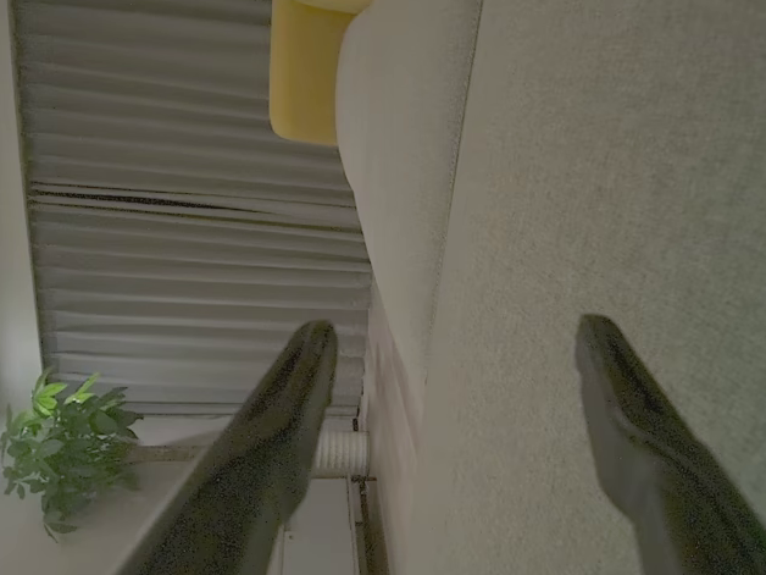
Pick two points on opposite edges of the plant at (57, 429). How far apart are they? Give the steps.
True size ≈ 68.3 cm
Opposite edges: (33, 392), (100, 494)
Size in pixels = √((100 − 33)² + (494 − 392)²) = 122 px
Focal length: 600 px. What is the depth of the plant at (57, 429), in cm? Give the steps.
Depth = focal length × true size ÷ size in pixels = 600 × 68.3 ÷ 122 = 335.9 cm
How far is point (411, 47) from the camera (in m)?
0.736
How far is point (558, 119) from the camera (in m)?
0.237
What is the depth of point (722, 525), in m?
0.066
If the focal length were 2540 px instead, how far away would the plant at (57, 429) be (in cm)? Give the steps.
Depth = focal length × true size ÷ size in pixels = 2540 × 68.3 ÷ 122 = 1422.0 cm
